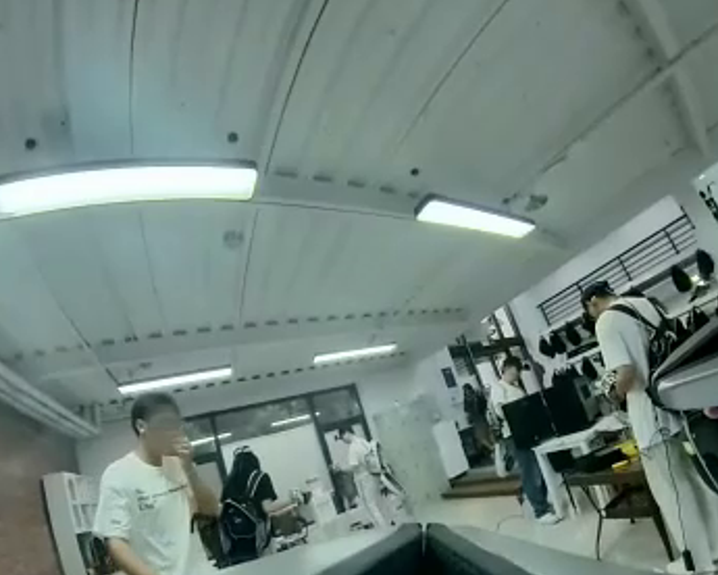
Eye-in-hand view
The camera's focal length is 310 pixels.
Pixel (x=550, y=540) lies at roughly 1.7m from the camera.
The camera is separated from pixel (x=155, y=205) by 1.9m.
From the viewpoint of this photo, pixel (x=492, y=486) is 3.8m away.
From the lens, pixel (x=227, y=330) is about 3.4m away.
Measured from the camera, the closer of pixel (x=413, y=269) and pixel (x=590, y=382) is pixel (x=590, y=382).
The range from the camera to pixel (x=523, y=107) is 1.9m.
